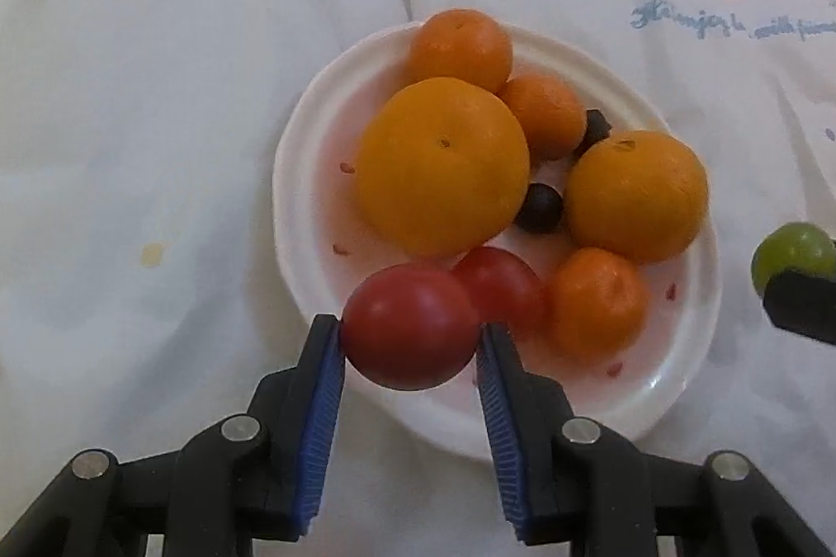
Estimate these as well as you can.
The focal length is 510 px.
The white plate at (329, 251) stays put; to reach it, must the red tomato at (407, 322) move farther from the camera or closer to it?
Farther
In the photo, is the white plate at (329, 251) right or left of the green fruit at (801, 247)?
Left
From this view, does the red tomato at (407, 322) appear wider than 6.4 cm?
No
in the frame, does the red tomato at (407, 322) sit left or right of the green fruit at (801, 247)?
Left
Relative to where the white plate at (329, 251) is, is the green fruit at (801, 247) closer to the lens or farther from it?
Closer
